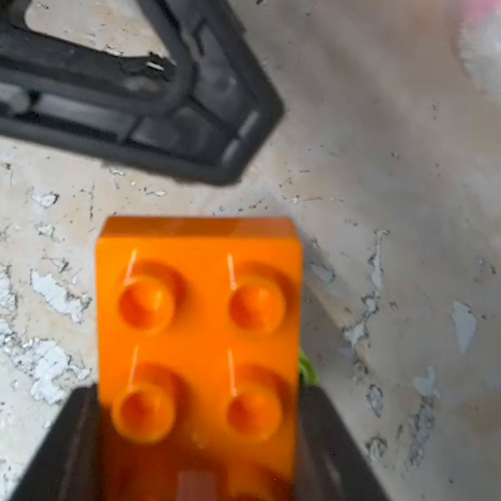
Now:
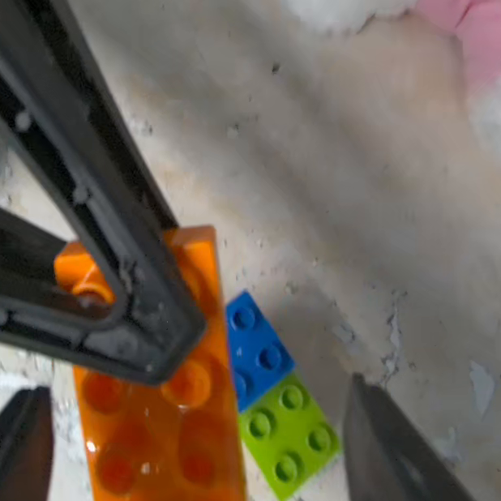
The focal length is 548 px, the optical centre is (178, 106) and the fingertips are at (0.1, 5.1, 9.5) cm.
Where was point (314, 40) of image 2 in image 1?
out of view
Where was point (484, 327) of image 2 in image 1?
[468, 268]
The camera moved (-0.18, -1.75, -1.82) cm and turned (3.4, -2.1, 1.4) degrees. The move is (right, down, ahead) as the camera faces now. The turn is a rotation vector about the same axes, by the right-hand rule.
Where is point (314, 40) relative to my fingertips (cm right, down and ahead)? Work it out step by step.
In image 1: out of view, so can't triangulate
Depth ≈ 32.4 cm
Right of the camera ≈ 8.0 cm
Down from the camera ≈ -3.7 cm
From the fingertips = (right, down, depth) - fingertips = (8.0, -3.7, 32.4) - (0.1, 5.1, 9.5) = (7.9, -8.8, 22.9) cm
Is that point where the fingertips would close? no
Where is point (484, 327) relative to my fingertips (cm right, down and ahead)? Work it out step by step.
In image 1: (468, 268)
Lens distortion: small, but non-square pixels can throw off triangulation
Depth ≈ 25.5 cm
Right of the camera ≈ 14.2 cm
Down from the camera ≈ 9.6 cm
From the fingertips = (right, down, depth) - fingertips = (14.2, 9.6, 25.5) - (0.1, 5.1, 9.5) = (14.1, 4.5, 16.0) cm
Is that point where the fingertips would close? no
